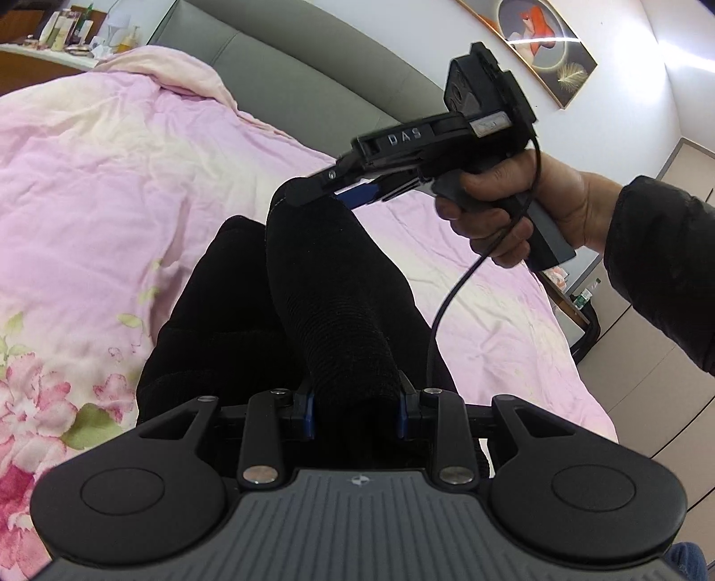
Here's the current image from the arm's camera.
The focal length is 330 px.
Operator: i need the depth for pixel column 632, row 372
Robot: 132.8 centimetres
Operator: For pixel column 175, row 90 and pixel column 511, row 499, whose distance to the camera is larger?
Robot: pixel column 175, row 90
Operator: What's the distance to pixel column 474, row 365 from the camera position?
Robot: 51.8 centimetres
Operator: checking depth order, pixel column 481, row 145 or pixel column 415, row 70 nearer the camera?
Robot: pixel column 481, row 145
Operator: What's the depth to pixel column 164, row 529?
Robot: 4.0 centimetres
